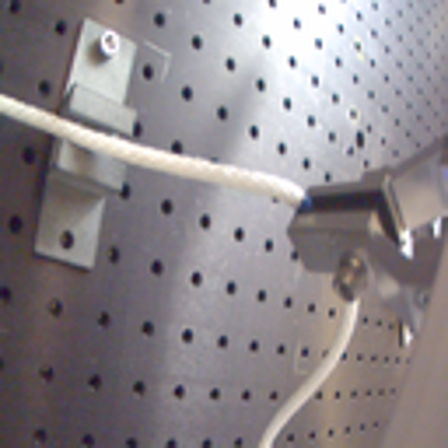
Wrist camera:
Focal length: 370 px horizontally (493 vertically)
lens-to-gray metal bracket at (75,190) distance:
16 cm
